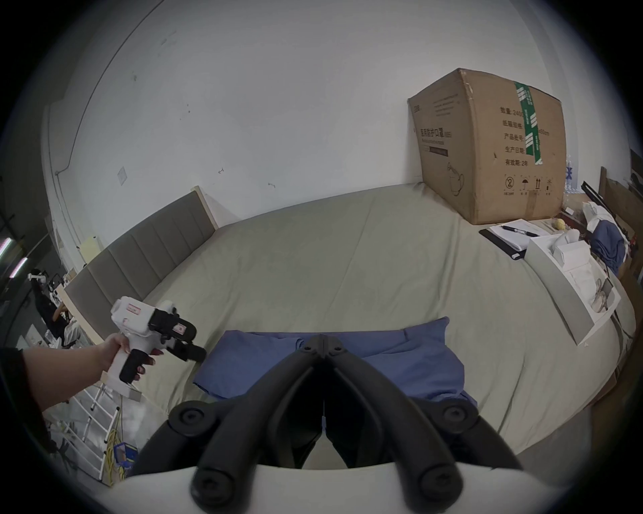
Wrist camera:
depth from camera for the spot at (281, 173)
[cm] 109.9 cm
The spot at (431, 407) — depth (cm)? 4.9 cm
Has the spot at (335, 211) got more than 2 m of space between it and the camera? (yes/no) No
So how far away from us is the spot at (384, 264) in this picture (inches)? 18.2 in
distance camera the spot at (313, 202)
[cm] 110.4 cm
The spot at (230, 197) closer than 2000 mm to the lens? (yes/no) Yes
